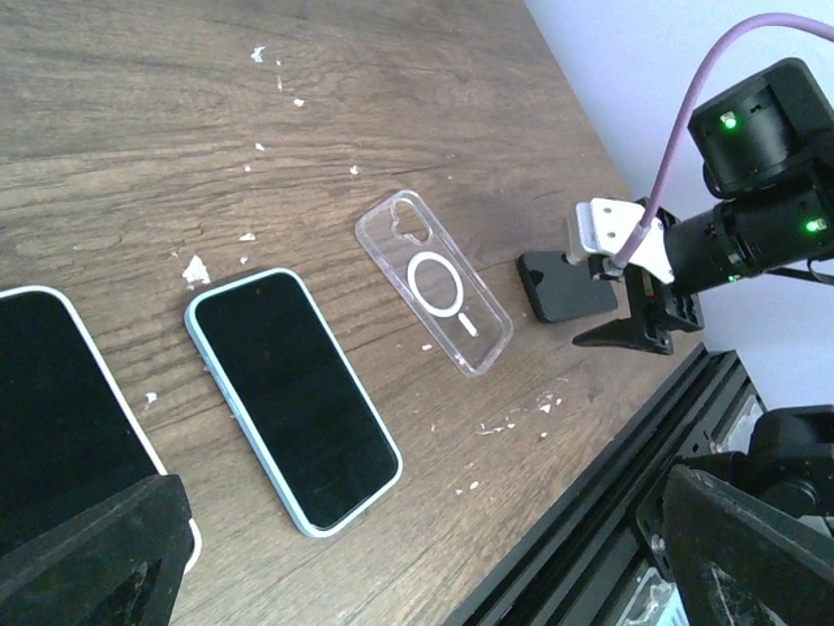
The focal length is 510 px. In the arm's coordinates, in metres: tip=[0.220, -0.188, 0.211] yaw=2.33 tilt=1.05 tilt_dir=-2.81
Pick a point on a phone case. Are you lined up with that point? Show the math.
Phone case: pixel (430, 273)
Spot straight below the gripper: (176, 551)
Offset right in the image: about 0.154 m
Offset up in the image: about 0.208 m
Image right, in the arm's axes = (cos(yaw), sin(yaw)) = (cos(2.33), sin(2.33)) = (-0.688, 0.725)
Image up, in the arm's axes = (-sin(yaw), cos(yaw)) = (-0.725, -0.688)
Move = offset right * image right + offset up * image up = 0.154 * (-0.688, 0.725) + 0.208 * (-0.725, -0.688) = (-0.257, -0.031) m
Target = tip + move = (0.220, -0.188) + (-0.257, -0.031) = (-0.037, -0.219) m
Distance to move = sqrt((-0.257)^2 + (-0.031)^2) = 0.259 m
Lined up (within 0.02 m)? 0.259 >= 0.02, so no
